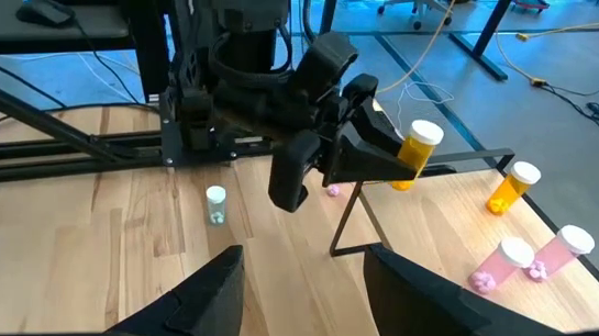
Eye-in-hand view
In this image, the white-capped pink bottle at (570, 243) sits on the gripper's right.
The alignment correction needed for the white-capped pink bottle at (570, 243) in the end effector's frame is 24.7 cm right and 9.0 cm down.
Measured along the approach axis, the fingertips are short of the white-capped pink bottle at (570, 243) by 17.8 cm.
